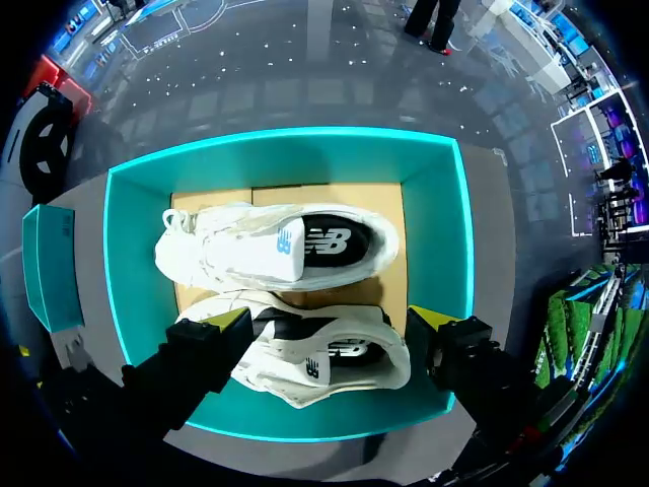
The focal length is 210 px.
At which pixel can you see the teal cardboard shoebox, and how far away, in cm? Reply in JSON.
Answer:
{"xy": [438, 204], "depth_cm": 20.8}

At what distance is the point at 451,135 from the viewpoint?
324 millimetres

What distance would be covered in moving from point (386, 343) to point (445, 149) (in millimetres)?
195

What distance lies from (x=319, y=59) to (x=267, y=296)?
0.418 m

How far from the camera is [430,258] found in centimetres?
23.2

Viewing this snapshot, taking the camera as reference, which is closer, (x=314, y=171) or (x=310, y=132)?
(x=310, y=132)

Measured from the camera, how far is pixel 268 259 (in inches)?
7.00

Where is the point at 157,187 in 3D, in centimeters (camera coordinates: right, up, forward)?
(-23.6, 6.4, 22.2)

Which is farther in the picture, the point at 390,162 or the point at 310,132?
the point at 390,162

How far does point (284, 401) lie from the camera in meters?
0.206

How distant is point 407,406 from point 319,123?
0.408 meters

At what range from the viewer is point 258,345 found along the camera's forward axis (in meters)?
0.186

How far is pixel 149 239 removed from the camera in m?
0.217

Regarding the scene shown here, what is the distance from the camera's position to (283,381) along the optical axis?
0.571ft

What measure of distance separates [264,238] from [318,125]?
21.6 centimetres

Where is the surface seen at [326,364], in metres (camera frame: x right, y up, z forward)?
(-0.003, -0.126, 0.180)

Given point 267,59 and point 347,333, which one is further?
point 267,59

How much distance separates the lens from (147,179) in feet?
0.604
